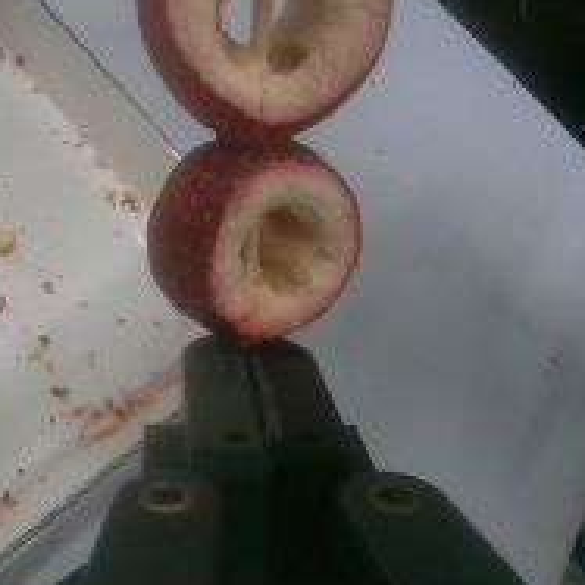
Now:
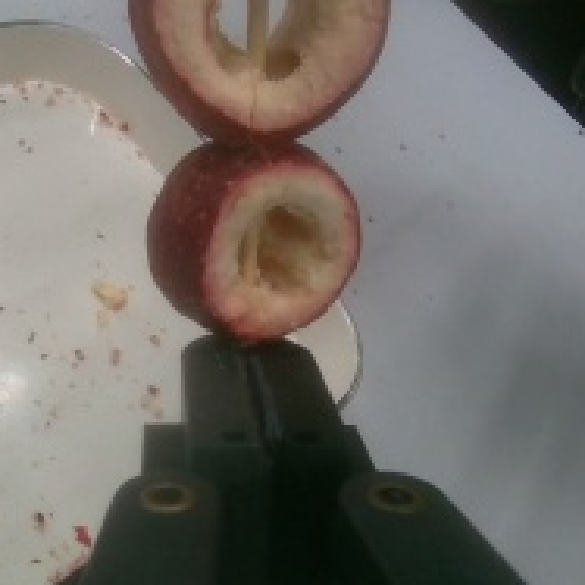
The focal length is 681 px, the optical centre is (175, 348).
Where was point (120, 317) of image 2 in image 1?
[8, 262]
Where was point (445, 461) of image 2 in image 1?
[372, 413]
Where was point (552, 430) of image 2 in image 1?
[484, 379]
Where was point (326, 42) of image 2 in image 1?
moved
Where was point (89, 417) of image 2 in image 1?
out of view
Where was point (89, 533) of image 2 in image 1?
out of view
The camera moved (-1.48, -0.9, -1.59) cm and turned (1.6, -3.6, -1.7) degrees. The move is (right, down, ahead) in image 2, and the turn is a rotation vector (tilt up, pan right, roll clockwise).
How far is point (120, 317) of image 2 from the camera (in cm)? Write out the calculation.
In image 1: (8, 262)
Lens distortion: small
Without the rotation = (8, 262) rotated by (-1.6, 3.6, 1.7) degrees = (55, 278)
Shift in x = 55 - 120 = -65 px
Pixels from centre = 55 - 175 = -120 px
Depth = (focal length · move right - pixels from centre · move ahead) / shift = (681 · (-1.48) - (-120) · (-1.59)) / (-65) = (-1007.88 - 190.8) / (-65) = -1198.68 / (-65) = 18.4 cm
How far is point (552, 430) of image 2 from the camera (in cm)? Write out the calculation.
In image 1: (484, 379)
Lens distortion: small
Without the rotation = (484, 379) rotated by (-1.6, 3.6, 1.7) degrees = (536, 409)
Shift in y = 409 - 430 = -21 px
Pixels from centre = 409 - 348 = 61 px
Depth = (focal length · move down - pixels from centre · move ahead) / shift = (681 · (-0.9) - 61 · (-1.59)) / (-21) = (-612.9 - (-96.99)) / (-21) = -515.91 / (-21) = 24.6 cm
